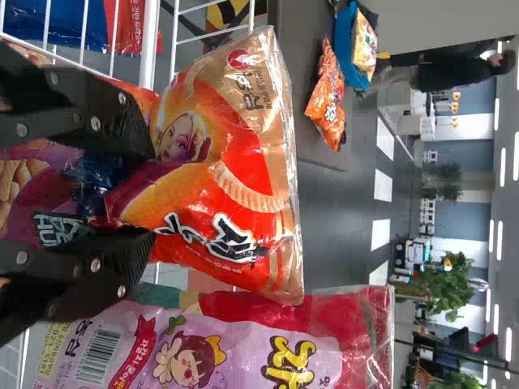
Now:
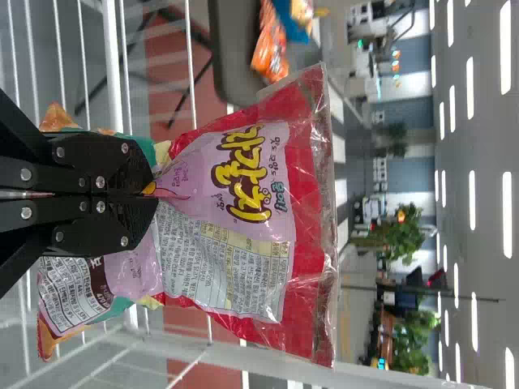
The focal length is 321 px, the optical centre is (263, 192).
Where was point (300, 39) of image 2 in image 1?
[359, 84]
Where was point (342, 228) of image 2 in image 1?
[381, 270]
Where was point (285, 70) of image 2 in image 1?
[340, 119]
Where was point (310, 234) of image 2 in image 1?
out of view
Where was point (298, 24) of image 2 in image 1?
[358, 70]
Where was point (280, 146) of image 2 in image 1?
moved
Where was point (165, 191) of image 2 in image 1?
out of view
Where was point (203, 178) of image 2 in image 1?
out of view
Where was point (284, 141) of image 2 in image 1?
moved
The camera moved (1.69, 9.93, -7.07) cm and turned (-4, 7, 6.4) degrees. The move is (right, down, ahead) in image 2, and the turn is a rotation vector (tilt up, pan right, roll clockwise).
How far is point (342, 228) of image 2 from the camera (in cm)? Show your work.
In image 1: (381, 270)
Lens distortion: small
With the camera's turn undone = (381, 270) rotated by (4, -7, -6.4) degrees = (343, 233)
Disparity in y = 233 − 228 = 5 px, too small to triangulate
Depth ≈ 617.4 cm
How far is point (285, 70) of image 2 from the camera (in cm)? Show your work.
In image 1: (340, 119)
Lens distortion: small
With the camera's turn undone = (340, 119) rotated by (4, -7, -6.4) degrees = (291, 91)
Disparity in y = 91 − 70 = 21 px
Pixels from centre = 91 − 192 = -101 px
Depth = (focal length × move down − pixels from centre × move ahead) ÷ disparity = (321 × 9.93 − (-101) × (-7.07)) ÷ 21 = (3187.53 − 714.07) ÷ 21 = 2473.46 ÷ 21 = 117.8 cm
